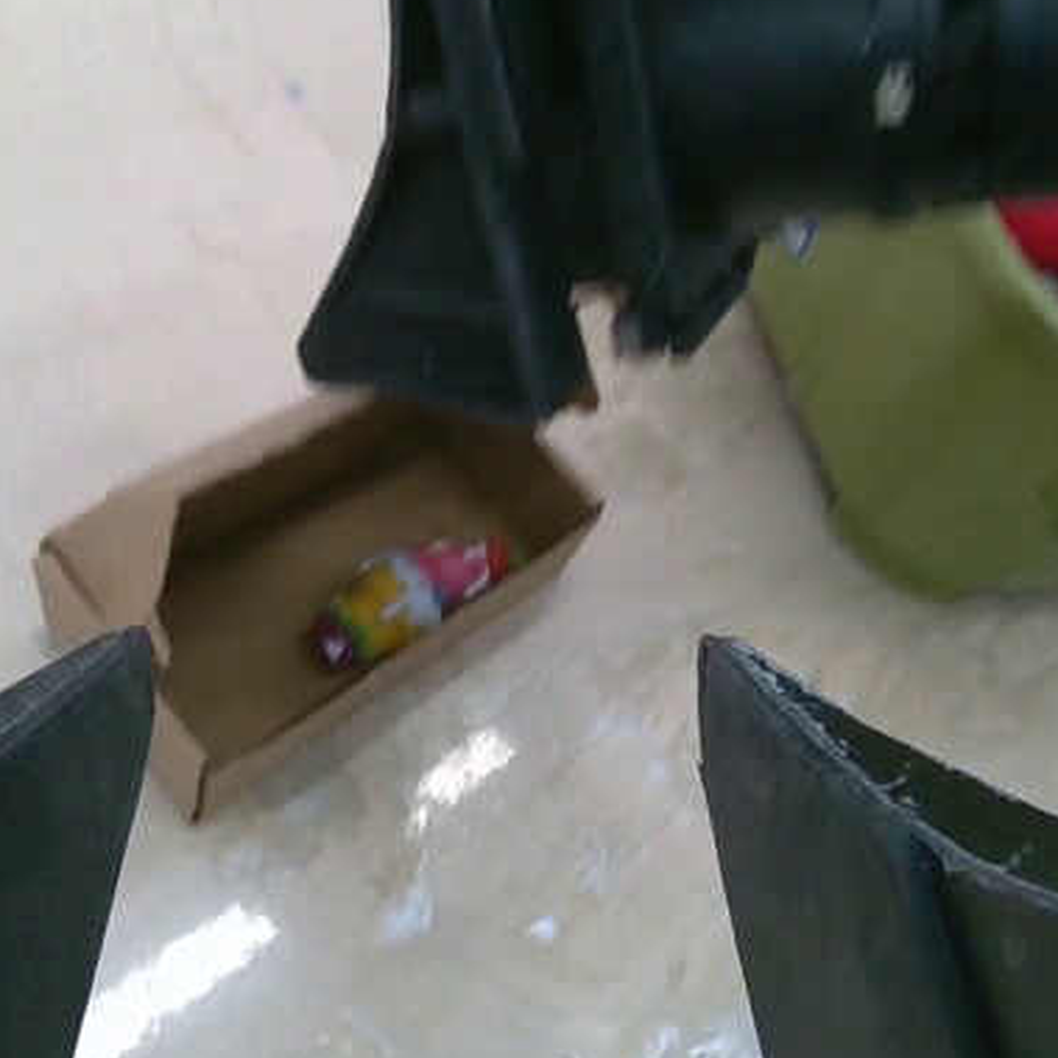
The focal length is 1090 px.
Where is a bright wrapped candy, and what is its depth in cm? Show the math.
Position in the image: (408, 598)
Endpoints: (320, 647), (482, 538)
Size in pixels = √((482 - 320)² + (647 - 538)²) = 195 px
Physical size ≈ 7.2 cm
Depth = focal length × physical size / size in pixels = 1090 × 7.2 / 195 = 40.2 cm
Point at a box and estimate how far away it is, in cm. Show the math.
Position in the image: (227, 576)
Endpoints: (235, 434), (401, 682)
Size in pixels = √((401 - 235)² + (682 - 434)²) = 298 px
Physical size ≈ 10.5 cm
Depth = focal length × physical size / size in pixels = 1090 × 10.5 / 298 = 38.4 cm
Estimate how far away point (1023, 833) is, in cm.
8.1
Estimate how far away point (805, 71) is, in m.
0.19
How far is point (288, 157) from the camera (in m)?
0.57
